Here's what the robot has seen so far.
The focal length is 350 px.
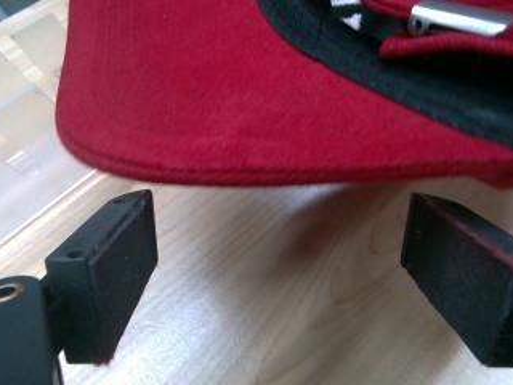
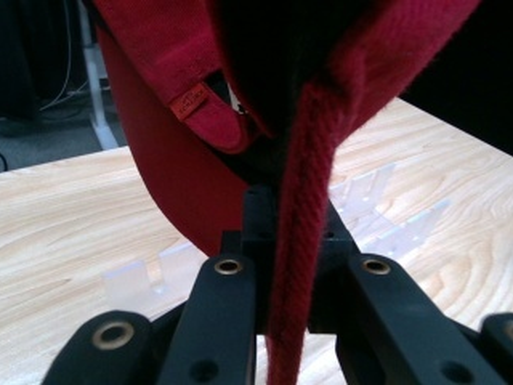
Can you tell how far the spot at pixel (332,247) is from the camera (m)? 0.079 meters
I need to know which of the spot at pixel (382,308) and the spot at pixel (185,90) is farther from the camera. The spot at pixel (185,90)
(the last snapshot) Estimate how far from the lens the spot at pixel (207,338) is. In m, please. 0.054 meters
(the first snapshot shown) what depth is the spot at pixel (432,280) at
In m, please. 0.088 meters
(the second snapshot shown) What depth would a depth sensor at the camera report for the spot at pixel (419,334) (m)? 0.056 meters
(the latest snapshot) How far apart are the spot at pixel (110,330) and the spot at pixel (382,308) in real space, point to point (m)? 0.047 meters
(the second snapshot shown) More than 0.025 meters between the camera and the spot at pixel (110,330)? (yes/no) Yes
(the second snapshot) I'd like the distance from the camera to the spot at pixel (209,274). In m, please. 0.070 meters
